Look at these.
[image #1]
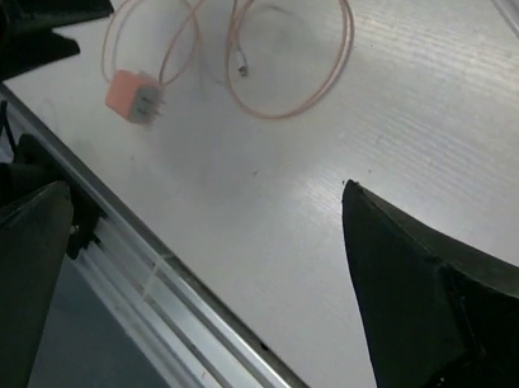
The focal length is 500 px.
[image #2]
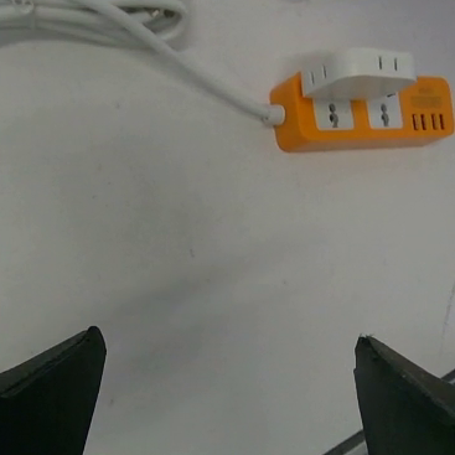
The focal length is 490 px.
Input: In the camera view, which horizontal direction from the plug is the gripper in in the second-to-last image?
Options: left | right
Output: right
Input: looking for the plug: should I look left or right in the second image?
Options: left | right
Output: right
